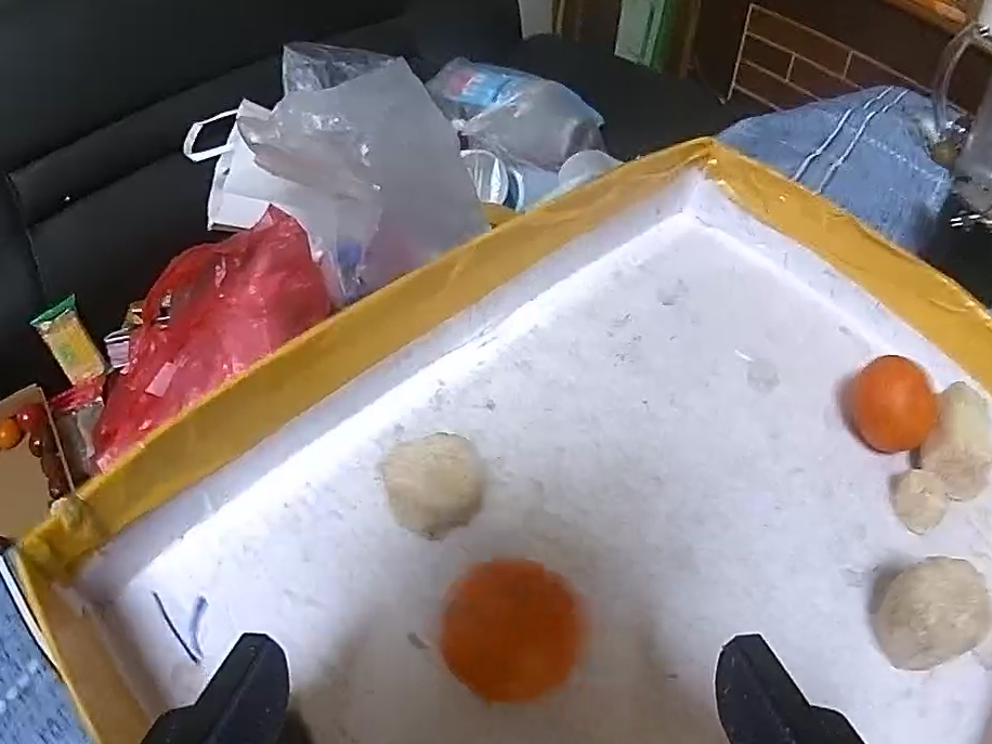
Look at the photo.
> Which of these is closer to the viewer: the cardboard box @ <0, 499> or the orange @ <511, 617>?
orange
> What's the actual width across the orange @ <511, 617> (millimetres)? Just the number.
30
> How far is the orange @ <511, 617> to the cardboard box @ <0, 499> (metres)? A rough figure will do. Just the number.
0.57
